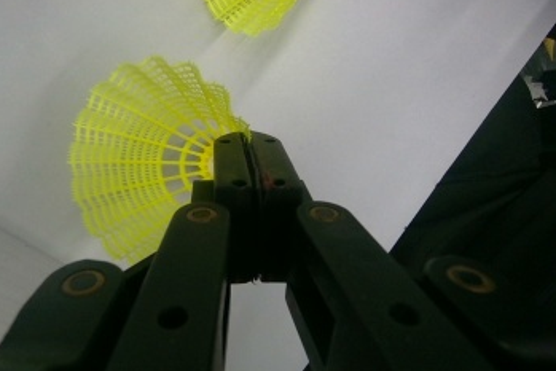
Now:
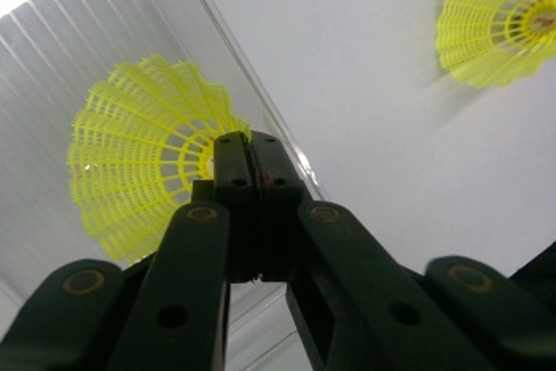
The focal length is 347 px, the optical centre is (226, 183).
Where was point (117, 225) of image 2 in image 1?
moved
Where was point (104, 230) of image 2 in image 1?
moved
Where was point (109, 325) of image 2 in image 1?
on the gripper
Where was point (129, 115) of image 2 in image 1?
moved
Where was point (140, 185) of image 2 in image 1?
moved
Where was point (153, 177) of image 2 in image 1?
moved
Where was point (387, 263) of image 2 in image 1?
on the gripper
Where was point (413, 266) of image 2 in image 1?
hidden
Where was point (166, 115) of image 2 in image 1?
moved
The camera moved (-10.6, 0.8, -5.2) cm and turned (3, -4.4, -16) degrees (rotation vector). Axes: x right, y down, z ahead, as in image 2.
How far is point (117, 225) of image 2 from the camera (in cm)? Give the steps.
Same point in image 1: it moved, so can't triangulate
Depth by eye ≈ 14.7 cm
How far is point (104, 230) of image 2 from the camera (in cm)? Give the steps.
Same point in image 1: it moved, so can't triangulate
Depth by eye ≈ 14.7 cm
